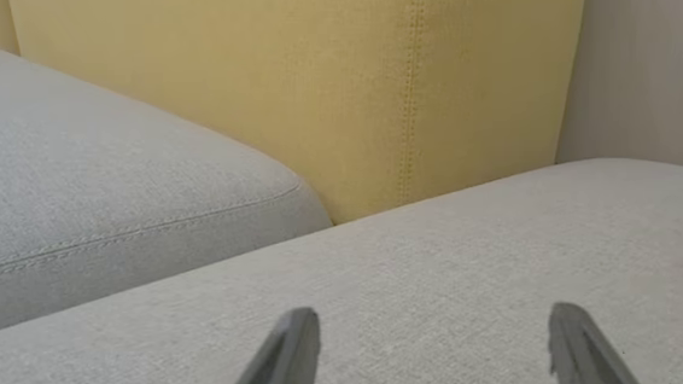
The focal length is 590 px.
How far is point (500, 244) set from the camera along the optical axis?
1.067 feet

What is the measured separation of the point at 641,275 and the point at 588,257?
30 millimetres

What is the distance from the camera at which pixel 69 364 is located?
231mm

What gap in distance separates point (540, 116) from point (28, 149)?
0.513m

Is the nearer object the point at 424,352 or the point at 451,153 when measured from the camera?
the point at 424,352

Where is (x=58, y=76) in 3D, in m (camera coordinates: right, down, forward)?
(-0.406, -0.163, 0.945)

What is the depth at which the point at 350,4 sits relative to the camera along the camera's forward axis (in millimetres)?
572

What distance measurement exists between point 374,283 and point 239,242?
0.816 feet

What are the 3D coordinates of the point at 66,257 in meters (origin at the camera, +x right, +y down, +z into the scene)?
(-0.187, 0.047, 0.432)

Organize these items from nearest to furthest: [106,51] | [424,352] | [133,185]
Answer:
[424,352] < [133,185] < [106,51]

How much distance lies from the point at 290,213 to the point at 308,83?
0.494 feet

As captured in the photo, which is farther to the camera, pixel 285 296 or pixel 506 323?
pixel 285 296

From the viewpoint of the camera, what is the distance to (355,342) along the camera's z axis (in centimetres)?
22.9

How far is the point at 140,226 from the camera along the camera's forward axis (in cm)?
46.9

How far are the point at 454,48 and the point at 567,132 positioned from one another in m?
0.272

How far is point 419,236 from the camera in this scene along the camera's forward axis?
0.350 m

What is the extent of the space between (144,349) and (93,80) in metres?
0.905

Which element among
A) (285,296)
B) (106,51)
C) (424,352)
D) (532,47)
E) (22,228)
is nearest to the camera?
(424,352)

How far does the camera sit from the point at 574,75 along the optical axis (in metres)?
0.729

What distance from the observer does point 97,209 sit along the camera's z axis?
1.529ft

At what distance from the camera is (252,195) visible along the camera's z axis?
0.539 meters

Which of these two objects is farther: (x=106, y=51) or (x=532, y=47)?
(x=106, y=51)

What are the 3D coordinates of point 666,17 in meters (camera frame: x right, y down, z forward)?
(0.363, -0.198, 0.642)
